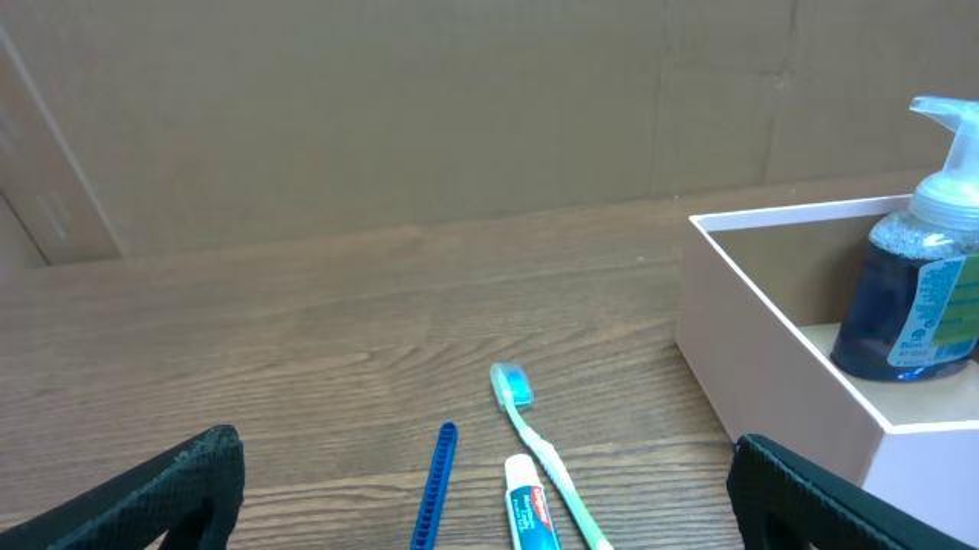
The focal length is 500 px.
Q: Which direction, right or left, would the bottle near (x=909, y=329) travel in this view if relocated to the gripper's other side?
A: left
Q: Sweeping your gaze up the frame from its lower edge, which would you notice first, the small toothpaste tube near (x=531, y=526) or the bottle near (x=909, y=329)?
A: the small toothpaste tube
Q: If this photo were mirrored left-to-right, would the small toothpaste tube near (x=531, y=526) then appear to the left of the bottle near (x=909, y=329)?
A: no
